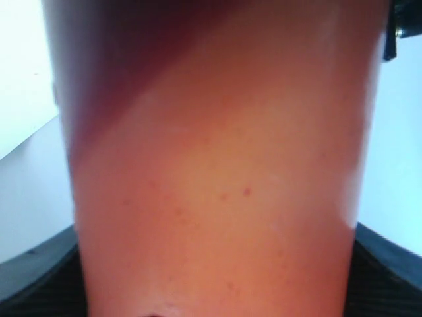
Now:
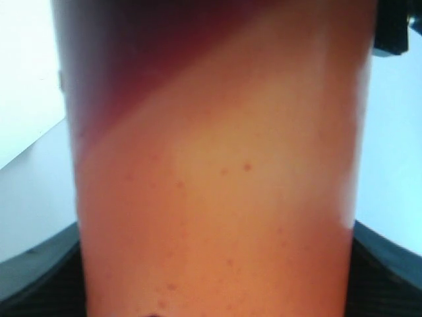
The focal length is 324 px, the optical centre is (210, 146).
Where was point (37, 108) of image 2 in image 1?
[32, 104]
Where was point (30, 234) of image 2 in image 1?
[25, 230]
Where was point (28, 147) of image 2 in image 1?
[22, 142]
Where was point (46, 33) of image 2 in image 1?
[39, 27]
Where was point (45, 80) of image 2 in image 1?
[39, 75]
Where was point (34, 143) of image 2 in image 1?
[29, 139]
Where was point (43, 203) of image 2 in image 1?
[38, 199]
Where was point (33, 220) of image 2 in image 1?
[29, 217]
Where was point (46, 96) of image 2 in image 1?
[40, 91]
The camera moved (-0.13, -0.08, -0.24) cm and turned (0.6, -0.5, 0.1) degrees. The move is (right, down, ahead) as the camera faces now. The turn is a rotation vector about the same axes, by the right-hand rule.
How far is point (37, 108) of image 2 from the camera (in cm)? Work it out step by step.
In image 1: (32, 104)
Lens distortion: small
Corrected for the turn = (32, 104) rotated by (-0.6, 0.5, -0.1) degrees = (36, 108)
Parallax in x = 36 - 37 = -1 px, too small to triangulate
Depth: about 52.0 cm
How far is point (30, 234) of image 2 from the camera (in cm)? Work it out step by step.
In image 1: (25, 230)
Lens distortion: small
Corrected for the turn = (25, 230) rotated by (-0.6, 0.5, -0.1) degrees = (28, 234)
Parallax in x = 28 - 30 = -2 px, too small to triangulate
Depth: about 67.6 cm
